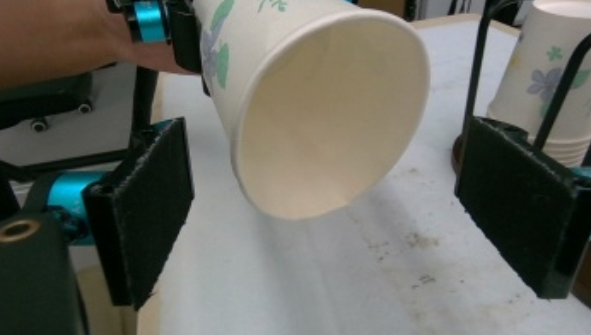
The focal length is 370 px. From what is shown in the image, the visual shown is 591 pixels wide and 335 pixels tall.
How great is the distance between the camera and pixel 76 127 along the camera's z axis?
1.91m

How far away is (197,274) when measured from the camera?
9.79 inches

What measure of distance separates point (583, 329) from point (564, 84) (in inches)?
5.32

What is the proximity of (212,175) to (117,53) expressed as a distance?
124 mm

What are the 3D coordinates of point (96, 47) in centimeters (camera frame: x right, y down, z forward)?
(-15.6, -9.4, 28.7)

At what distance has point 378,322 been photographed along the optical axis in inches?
8.33

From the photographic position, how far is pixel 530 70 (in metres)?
0.24

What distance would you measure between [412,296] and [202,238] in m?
0.15

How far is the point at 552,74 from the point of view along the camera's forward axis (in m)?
0.23

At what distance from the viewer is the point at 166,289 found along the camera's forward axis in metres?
0.24

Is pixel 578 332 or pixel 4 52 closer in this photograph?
pixel 578 332

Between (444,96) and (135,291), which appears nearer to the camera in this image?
(135,291)

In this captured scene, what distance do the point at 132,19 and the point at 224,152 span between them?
0.726 ft

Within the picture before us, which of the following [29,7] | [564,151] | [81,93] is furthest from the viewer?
[81,93]

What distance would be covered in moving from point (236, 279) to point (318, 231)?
0.07 metres

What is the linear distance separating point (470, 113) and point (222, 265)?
224 mm

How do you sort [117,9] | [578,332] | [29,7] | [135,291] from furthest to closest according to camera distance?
1. [29,7]
2. [578,332]
3. [117,9]
4. [135,291]

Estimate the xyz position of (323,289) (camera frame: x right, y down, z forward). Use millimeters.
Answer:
(17, 76, 231)

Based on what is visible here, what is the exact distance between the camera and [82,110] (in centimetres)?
205.4

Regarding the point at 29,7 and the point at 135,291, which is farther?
the point at 29,7

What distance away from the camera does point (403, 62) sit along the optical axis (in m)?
0.11

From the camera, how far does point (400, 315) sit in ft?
0.70

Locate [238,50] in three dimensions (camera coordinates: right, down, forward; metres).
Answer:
(-0.016, -0.033, 0.105)
